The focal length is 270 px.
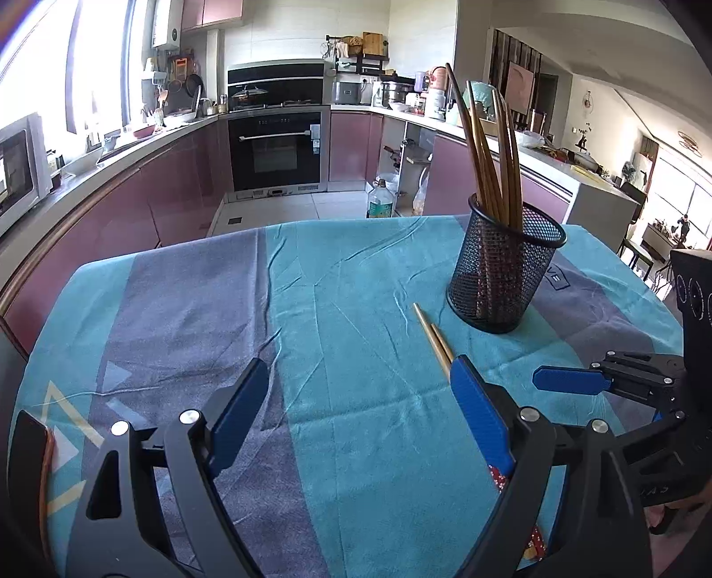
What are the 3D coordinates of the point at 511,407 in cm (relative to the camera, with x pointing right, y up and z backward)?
(5.1, -4.0, -7.4)

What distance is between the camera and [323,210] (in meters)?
2.027

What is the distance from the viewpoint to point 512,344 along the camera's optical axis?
20.1 cm

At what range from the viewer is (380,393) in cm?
16.5

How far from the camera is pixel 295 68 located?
185.0 cm

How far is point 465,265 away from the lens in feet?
0.683

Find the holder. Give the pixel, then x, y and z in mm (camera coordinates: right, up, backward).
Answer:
[505,271], at (107, 11, -179)

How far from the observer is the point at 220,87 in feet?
5.925

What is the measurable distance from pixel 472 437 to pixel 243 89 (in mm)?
2763

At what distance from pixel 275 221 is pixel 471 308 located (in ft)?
6.107

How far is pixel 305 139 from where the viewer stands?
6.481 ft

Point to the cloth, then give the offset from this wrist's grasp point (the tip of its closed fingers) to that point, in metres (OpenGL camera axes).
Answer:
(178, 303), offset (-0.160, 0.021, -0.076)

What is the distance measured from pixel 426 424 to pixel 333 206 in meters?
2.109

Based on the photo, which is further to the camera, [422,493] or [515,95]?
[515,95]

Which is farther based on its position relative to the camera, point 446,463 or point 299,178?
point 299,178

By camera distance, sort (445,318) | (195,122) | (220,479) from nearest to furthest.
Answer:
(220,479)
(445,318)
(195,122)

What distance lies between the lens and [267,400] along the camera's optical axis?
0.502 ft

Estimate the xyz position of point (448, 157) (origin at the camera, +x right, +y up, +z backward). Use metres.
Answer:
(0.413, 0.594, -1.102)

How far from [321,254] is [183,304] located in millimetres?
143
